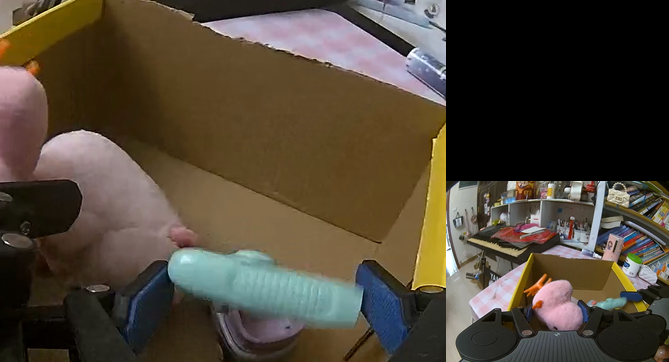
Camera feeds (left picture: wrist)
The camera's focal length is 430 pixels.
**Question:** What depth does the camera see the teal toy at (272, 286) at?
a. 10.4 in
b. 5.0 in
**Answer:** b.

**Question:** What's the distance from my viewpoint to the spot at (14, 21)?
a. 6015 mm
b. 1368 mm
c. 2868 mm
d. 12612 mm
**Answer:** b.

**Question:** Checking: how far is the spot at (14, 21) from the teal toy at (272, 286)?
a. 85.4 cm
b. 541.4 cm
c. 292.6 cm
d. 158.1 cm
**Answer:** d.

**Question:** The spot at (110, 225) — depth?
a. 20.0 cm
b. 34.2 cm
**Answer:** a.

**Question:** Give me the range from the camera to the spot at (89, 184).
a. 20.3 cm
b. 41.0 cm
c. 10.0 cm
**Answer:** a.

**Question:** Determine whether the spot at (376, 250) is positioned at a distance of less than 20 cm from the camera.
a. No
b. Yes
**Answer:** a.

